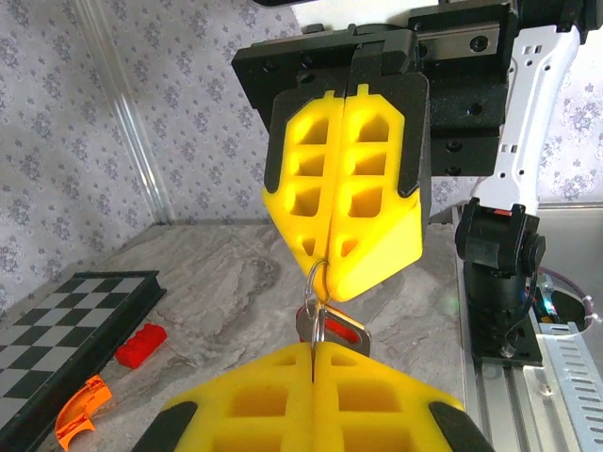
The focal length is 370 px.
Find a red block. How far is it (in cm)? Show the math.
Location: (137, 348)
Endpoints: (133, 337), (150, 354)
Apparent span = sqrt((150 - 133)^2 + (354 - 337)^2) = 24 px
True span: about 3.3 cm
Distance from the camera = focal length * true span / apparent span = 370 * 3.3 / 24 = 50.9 cm
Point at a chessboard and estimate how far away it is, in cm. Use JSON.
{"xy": [63, 339], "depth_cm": 50.6}
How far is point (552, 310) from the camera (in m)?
0.465
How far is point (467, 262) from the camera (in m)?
0.462
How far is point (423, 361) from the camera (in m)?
0.426
